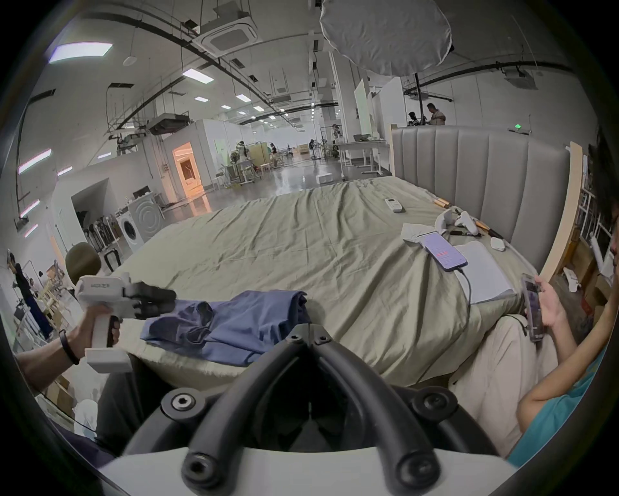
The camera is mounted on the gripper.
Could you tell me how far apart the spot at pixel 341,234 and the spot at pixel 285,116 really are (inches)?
309.4
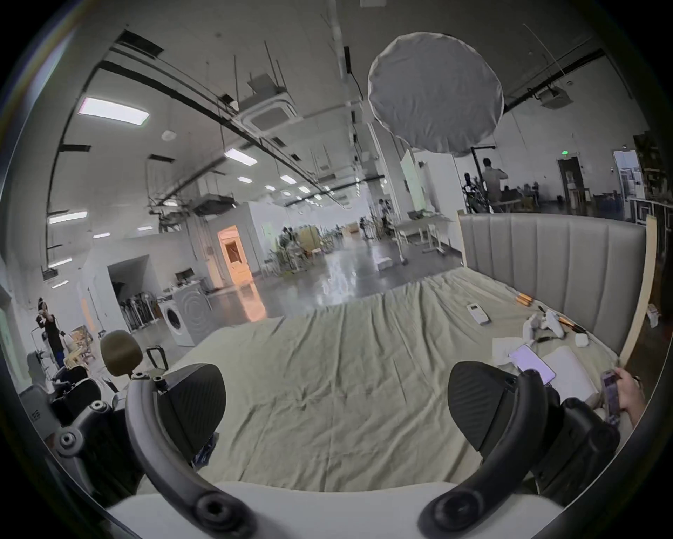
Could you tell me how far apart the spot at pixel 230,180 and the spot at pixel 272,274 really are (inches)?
178.0
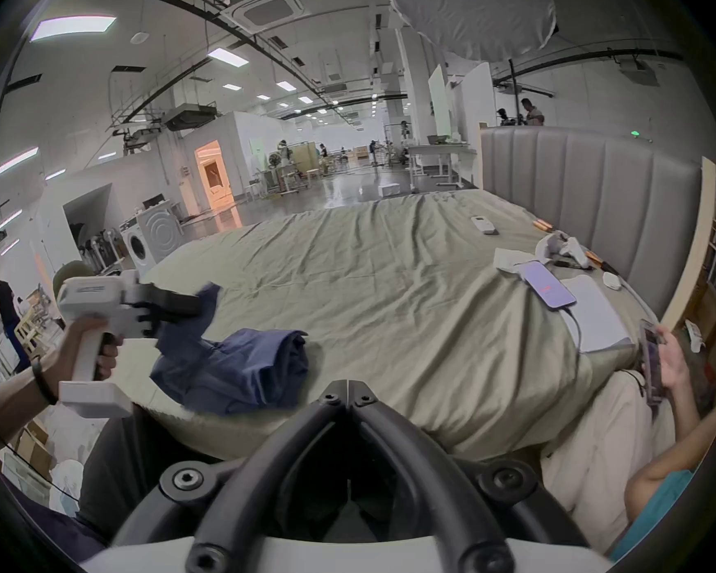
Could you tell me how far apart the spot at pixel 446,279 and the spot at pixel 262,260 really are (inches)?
22.7
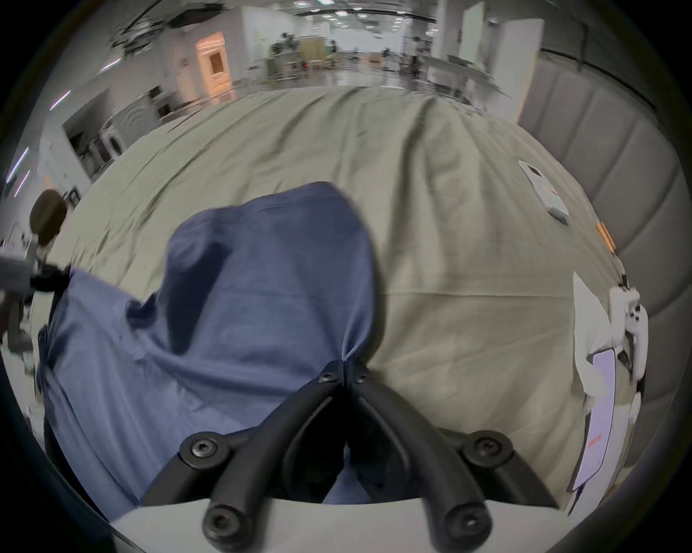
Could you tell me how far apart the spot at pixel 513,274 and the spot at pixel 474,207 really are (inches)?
3.1
